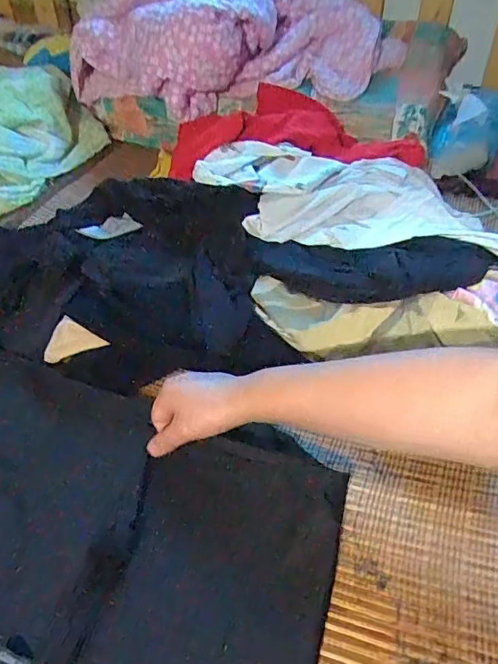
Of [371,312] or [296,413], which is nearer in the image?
[296,413]

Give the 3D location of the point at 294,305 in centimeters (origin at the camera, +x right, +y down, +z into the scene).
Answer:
(4.8, -2.7, 53.4)

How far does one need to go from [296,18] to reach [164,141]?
0.953ft

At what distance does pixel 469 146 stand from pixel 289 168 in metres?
0.33

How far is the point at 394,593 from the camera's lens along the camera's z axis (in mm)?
379

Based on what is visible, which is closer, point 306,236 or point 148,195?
point 306,236

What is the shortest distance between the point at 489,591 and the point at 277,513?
169 mm

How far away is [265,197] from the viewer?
0.60 metres

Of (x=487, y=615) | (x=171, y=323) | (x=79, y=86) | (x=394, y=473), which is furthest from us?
(x=79, y=86)

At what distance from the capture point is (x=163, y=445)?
460 mm

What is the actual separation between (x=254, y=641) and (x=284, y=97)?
737mm

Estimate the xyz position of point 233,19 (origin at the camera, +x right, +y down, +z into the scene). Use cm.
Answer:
(-2.4, -46.5, 76.5)

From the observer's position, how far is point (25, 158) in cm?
79.6

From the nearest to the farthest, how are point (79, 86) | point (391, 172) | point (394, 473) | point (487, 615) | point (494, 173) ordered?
point (487, 615)
point (394, 473)
point (391, 172)
point (494, 173)
point (79, 86)

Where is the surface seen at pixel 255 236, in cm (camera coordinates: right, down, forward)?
(0.7, -11.3, 60.5)

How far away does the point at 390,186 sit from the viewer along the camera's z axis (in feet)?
2.04

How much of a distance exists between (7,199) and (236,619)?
2.171 ft

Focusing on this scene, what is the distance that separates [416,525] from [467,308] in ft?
0.64

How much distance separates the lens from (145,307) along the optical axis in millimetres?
568

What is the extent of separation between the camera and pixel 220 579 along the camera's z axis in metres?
0.39

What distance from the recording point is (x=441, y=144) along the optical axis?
783 mm

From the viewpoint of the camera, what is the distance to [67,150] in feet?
2.81

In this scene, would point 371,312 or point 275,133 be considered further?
point 275,133
